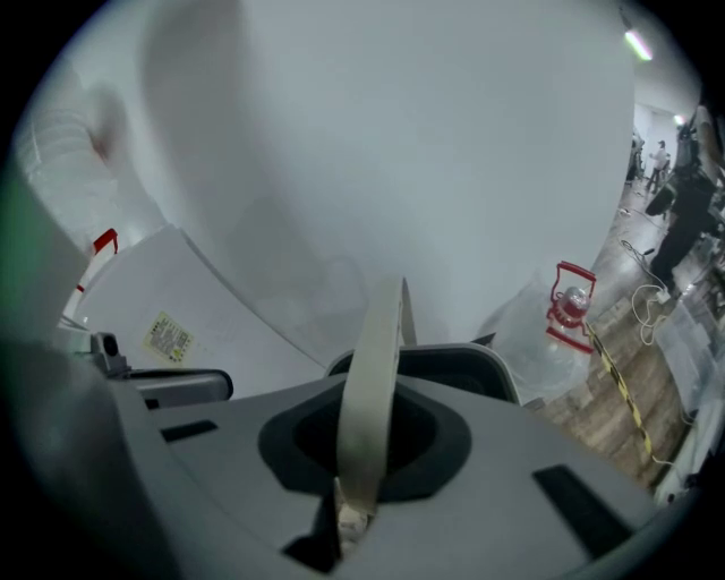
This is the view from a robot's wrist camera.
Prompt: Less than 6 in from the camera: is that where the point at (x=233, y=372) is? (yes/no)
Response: No.

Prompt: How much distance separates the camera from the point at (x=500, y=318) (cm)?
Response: Around 53.5 cm.

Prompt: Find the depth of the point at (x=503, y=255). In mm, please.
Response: 334 mm or so.

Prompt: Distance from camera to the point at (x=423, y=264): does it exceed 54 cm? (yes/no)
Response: No.

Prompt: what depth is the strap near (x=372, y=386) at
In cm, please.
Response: Roughly 7.9 cm.

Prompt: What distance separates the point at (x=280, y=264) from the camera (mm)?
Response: About 291 mm from the camera.

